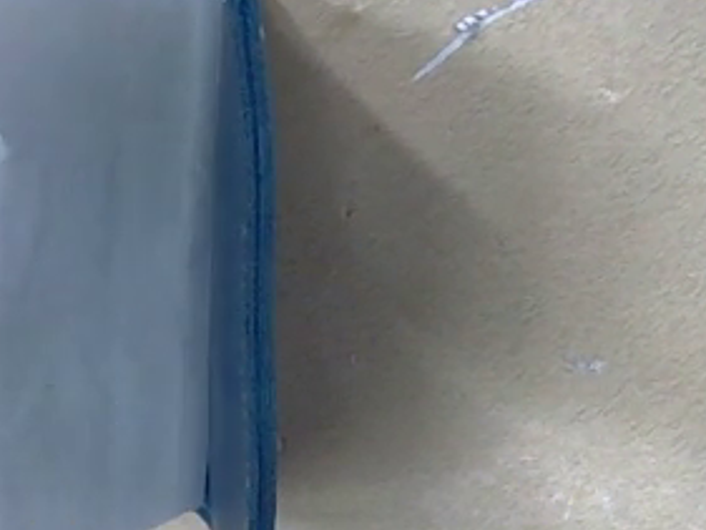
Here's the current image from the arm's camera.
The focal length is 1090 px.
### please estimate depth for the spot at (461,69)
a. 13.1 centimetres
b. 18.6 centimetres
b.

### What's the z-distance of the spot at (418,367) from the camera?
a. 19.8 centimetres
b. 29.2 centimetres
a.

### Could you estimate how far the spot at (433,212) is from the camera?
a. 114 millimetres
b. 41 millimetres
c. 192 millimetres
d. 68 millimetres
c.

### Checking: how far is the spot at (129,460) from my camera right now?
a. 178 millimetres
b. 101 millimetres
a.

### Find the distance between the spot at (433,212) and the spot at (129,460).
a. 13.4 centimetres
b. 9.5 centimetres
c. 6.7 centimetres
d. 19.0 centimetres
c.

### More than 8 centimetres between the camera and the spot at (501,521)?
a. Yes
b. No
a.

